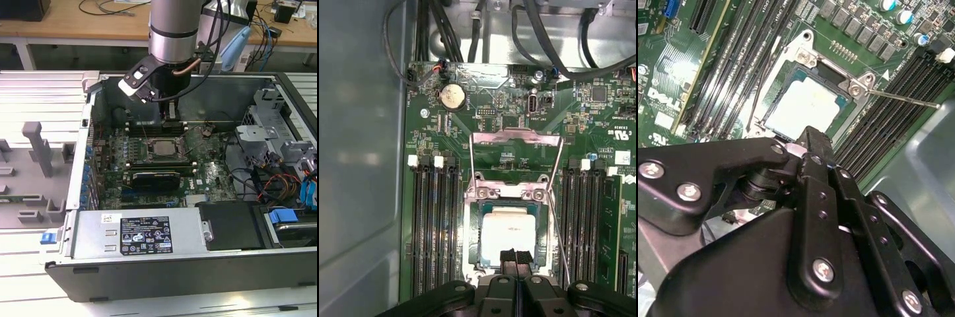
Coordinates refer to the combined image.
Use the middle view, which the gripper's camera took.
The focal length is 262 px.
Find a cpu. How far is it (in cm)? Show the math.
Position in the image: (507, 228)
Endpoints: (480, 236), (535, 237)
Apparent span = sqrt((535 - 480)**2 + (237 - 236)**2) = 55 px
Real span ~ 4.6 cm
Depth = focal length * real span / apparent span = 262 * 4.6 / 55 = 21.9 cm
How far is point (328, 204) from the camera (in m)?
0.13
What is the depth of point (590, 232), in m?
0.22
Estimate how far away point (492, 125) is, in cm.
22.2
